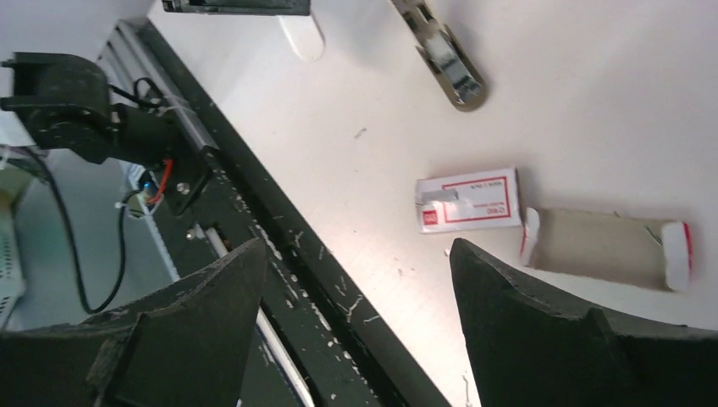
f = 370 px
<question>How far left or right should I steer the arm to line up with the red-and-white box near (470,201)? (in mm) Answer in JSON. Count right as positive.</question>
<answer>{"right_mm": 72}</answer>
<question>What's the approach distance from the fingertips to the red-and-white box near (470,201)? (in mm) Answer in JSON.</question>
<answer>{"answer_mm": 69}</answer>
